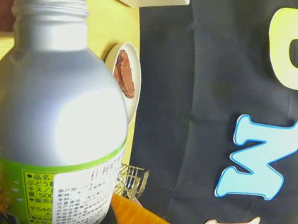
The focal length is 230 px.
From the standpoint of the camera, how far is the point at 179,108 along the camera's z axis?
78.7 centimetres

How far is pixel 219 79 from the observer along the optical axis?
2.458 feet

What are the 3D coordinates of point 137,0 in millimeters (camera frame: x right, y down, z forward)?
(-4, -299, 501)

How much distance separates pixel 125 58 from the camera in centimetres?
50.7

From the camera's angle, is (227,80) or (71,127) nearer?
(71,127)

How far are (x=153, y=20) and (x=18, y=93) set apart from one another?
77.4 centimetres

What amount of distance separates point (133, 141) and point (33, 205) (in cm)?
75.9

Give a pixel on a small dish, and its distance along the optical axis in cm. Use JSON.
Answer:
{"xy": [125, 76], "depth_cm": 50.3}

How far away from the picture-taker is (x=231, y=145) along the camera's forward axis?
0.773 m

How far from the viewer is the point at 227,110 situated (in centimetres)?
75.9

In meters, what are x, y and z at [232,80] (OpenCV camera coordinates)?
(0.291, -0.110, 0.742)

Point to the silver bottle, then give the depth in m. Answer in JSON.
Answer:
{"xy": [52, 115], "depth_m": 0.067}

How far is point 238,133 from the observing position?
0.762 meters

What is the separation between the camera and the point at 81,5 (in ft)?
0.245

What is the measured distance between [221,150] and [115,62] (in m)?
0.533

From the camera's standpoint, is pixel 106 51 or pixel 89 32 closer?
pixel 89 32

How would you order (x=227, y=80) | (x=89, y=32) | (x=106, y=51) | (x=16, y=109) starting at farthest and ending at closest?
(x=227, y=80) → (x=106, y=51) → (x=89, y=32) → (x=16, y=109)

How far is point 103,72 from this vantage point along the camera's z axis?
0.277 feet

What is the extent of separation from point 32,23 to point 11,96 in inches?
1.18
